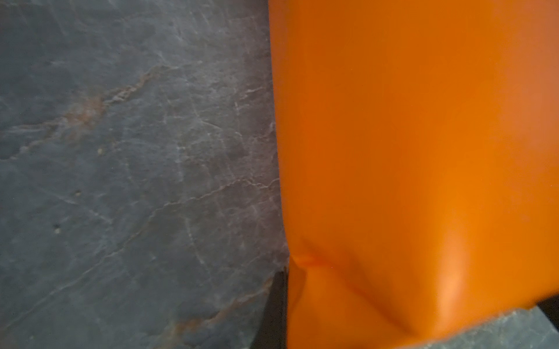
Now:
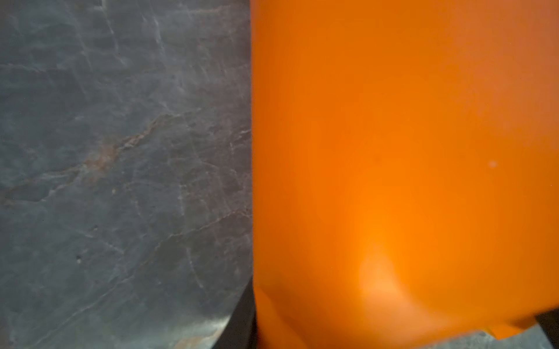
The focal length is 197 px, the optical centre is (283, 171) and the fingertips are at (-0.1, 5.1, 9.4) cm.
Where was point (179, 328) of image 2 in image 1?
[176, 309]
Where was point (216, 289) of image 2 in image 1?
[218, 265]
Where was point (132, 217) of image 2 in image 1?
[121, 181]
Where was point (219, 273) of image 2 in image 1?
[223, 247]
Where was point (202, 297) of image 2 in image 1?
[203, 275]
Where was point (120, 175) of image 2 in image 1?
[107, 132]
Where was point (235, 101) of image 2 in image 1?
[241, 55]
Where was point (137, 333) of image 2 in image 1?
[128, 315]
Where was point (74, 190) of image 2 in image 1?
[52, 148]
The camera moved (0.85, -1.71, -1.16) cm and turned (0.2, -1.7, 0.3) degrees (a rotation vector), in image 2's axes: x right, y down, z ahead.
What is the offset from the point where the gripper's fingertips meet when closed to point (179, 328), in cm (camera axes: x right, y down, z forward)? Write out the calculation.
Same point in image 1: (176, 309)
Lens distortion: small, but non-square pixels can throw off triangulation
Depth by eye ≈ 10.3 cm
Right of the camera ≈ -5.4 cm
Down from the camera ≈ 7.7 cm
Offset = (right, down, depth) - fingertips = (-5.4, 7.7, 10.3) - (-0.1, 5.1, 9.4) = (-5.3, 2.6, 0.9) cm
Between the fingers? no
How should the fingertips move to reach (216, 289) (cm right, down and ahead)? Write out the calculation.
Same point in image 1: (218, 265)
Lens distortion: small, but non-square pixels can throw off triangulation
Depth by eye ≈ 10.7 cm
Right of the camera ≈ -3.6 cm
Down from the camera ≈ 6.0 cm
Offset = (right, down, depth) - fingertips = (-3.6, 6.0, 10.7) - (-0.1, 5.1, 9.4) = (-3.5, 0.9, 1.3) cm
Between the fingers? maybe
